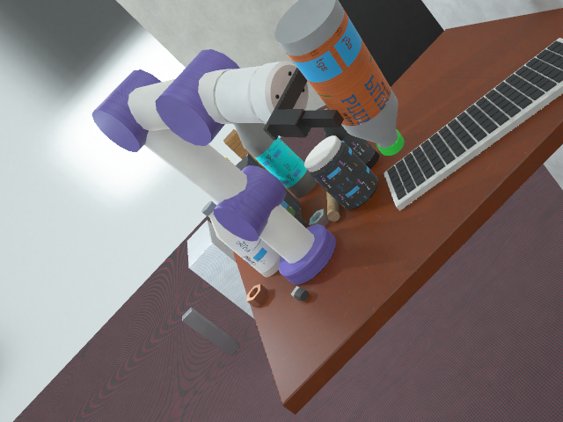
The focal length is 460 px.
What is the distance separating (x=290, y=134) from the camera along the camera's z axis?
513mm

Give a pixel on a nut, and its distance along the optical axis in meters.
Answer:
[319, 218], 0.933 meters

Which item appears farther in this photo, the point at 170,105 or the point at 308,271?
the point at 308,271

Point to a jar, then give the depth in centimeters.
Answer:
(341,172), 84.6 centimeters

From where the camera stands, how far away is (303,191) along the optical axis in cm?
112.5

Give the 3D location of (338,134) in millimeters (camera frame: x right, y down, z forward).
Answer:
(115, -155, 929)

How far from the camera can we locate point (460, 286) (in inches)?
72.82

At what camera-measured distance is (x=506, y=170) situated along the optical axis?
64.5 centimetres

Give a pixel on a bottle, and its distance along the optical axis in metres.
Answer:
(341,70), 0.422 metres

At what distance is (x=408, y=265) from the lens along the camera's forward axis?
26.04 inches

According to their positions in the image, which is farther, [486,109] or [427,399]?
[427,399]

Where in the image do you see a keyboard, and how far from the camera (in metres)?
(478, 126), 0.745 metres

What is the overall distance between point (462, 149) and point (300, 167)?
1.476 feet

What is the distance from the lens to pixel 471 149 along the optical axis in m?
0.716

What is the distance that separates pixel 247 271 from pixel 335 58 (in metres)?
0.731

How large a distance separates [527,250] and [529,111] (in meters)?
1.222

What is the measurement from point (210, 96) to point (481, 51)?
0.648 meters

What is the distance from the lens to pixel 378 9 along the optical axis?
7.158 feet

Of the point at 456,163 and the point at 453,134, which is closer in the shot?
the point at 456,163

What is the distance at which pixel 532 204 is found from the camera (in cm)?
186.1

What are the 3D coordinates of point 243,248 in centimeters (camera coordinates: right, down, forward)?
(-7.8, 7.6, 93.5)
